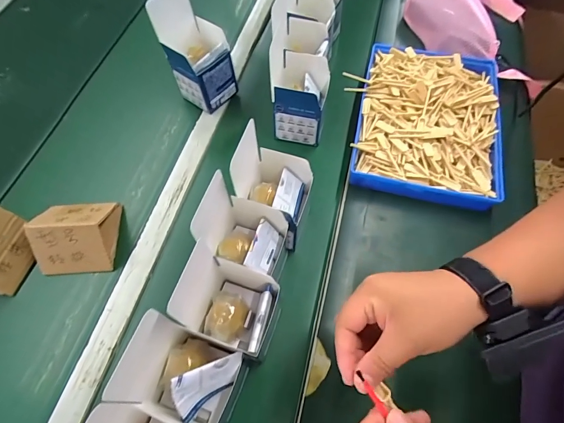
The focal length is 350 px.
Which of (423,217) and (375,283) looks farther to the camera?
(423,217)

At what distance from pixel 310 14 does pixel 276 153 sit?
1.270ft

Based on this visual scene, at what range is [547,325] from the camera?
10.73 inches

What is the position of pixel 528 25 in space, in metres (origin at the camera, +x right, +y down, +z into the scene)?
(0.681, -0.512, 0.958)

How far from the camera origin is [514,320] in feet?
0.918

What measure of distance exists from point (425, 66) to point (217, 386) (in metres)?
0.629

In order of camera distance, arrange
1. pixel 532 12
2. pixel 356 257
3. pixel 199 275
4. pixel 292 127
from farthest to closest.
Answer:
1. pixel 532 12
2. pixel 292 127
3. pixel 356 257
4. pixel 199 275

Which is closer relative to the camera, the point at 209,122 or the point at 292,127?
the point at 292,127

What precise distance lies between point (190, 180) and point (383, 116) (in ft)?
1.145

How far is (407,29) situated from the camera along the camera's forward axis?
76.8 cm

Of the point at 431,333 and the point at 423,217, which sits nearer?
the point at 431,333

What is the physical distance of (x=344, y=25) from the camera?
1.063m

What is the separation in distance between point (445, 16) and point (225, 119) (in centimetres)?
48.9

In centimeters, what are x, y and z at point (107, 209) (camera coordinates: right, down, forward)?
(-26.8, -0.3, 53.2)

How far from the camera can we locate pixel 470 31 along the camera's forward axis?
2.198 feet

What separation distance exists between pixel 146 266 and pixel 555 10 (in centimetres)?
119.7

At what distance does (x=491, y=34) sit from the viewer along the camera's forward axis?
675 mm

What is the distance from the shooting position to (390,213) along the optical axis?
1.843ft

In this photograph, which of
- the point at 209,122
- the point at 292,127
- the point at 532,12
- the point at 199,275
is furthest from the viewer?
the point at 532,12

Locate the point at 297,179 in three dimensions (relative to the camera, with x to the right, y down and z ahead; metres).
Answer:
(0.023, -0.047, 0.504)

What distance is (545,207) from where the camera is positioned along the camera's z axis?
0.322m

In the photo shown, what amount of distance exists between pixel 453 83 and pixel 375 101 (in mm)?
138

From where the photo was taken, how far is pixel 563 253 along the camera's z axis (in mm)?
296
